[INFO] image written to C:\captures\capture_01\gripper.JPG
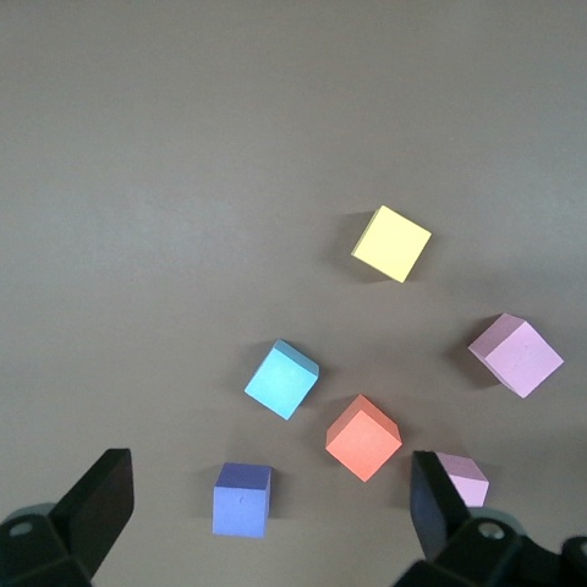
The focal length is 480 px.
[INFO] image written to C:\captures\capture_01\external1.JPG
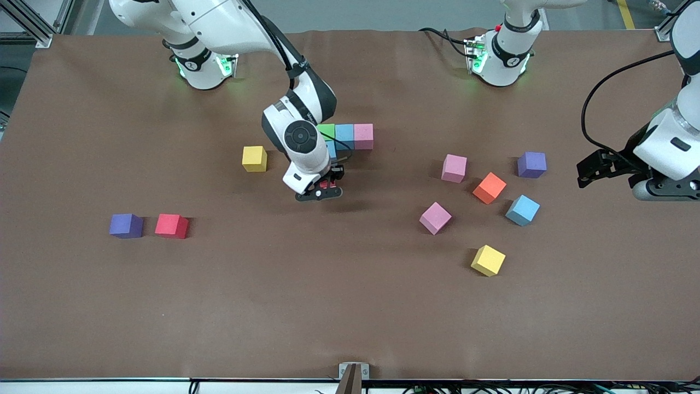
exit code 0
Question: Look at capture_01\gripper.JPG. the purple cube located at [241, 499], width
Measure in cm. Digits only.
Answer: 6.5

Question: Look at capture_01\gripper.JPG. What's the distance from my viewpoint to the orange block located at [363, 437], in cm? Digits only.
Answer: 52.7

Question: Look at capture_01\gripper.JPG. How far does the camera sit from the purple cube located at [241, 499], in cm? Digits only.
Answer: 54.4

